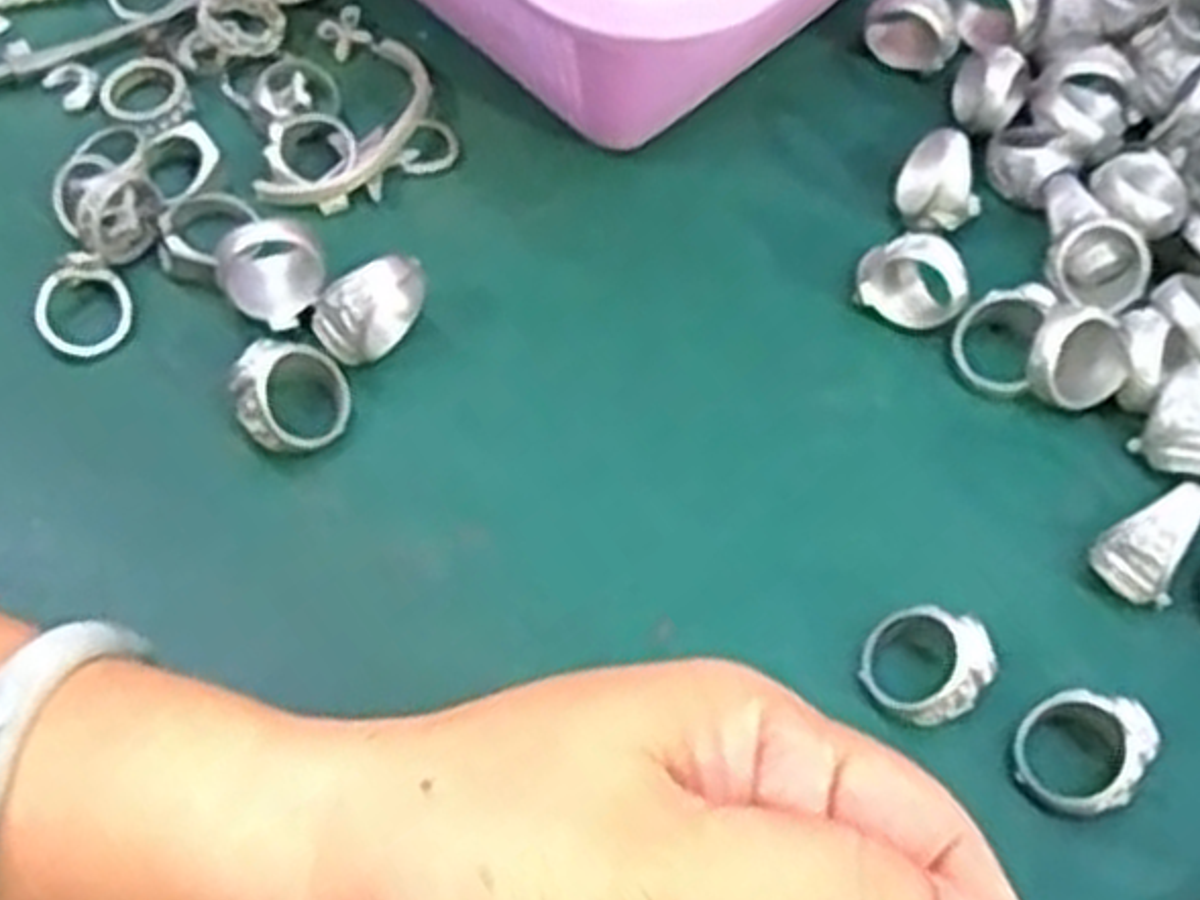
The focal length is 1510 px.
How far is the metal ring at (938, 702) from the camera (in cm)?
32.8
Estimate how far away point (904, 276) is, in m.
0.38
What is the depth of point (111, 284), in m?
0.37
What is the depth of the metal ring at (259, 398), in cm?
35.5
